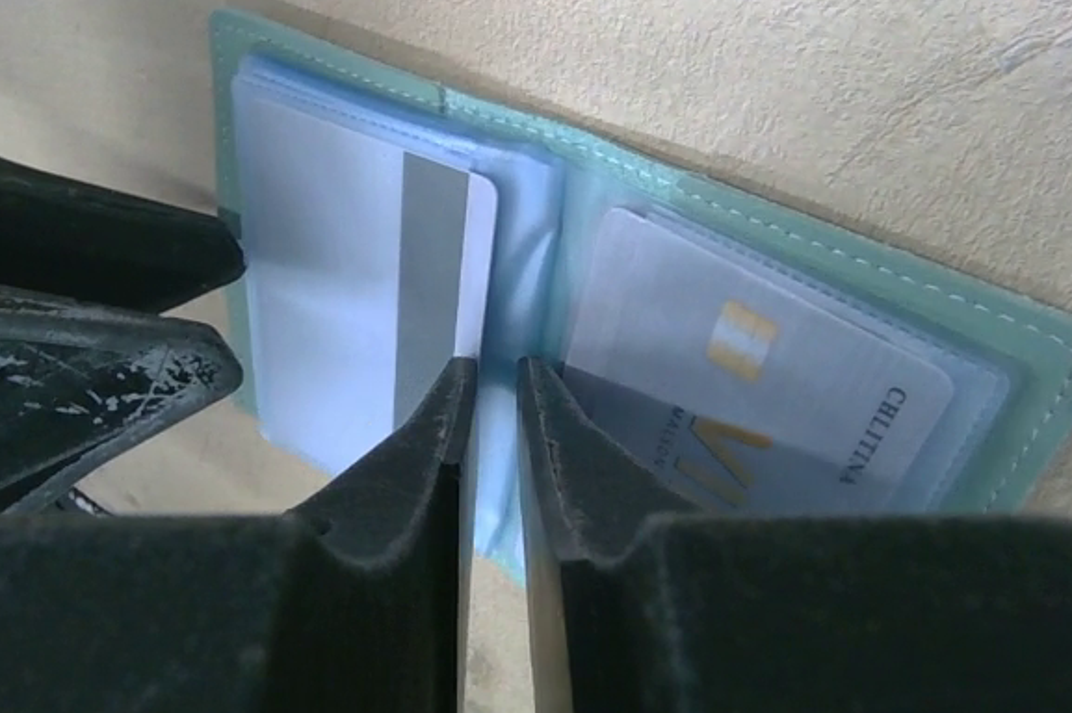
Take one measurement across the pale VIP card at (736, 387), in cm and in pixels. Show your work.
Real size ≈ 5.5 cm
Edges: (577, 298), (900, 479)
Apparent size = √((900 − 577)² + (479 − 298)²) = 370 px
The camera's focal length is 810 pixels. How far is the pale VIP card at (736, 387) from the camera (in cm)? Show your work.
Depth = focal length × real size ÷ apparent size = 810 × 5.5 ÷ 370 = 12.0 cm
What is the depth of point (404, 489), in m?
0.085
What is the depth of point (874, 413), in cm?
11.5
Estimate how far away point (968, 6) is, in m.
0.093
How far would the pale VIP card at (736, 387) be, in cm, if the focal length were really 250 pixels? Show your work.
Depth = focal length × real size ÷ apparent size = 250 × 5.5 ÷ 370 = 3.7 cm
